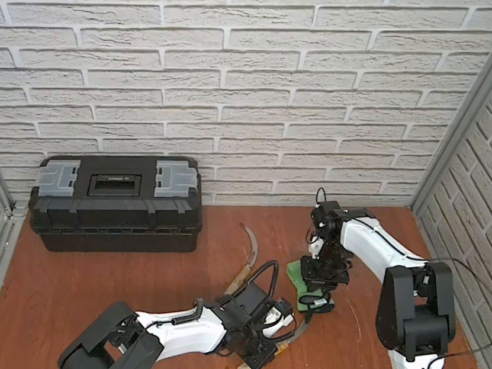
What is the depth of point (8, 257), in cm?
113.7
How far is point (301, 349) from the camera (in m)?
0.959
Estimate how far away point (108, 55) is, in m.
0.934
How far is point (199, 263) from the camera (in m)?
1.109
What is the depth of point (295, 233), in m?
1.175
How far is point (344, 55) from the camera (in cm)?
94.2
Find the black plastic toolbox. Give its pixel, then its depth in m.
(79, 202), 0.997 m
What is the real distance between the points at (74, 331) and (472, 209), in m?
0.988
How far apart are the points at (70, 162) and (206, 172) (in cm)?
36.3
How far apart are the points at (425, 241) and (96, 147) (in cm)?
94.5
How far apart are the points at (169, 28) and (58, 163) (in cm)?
42.3
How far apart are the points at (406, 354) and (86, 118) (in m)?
0.859
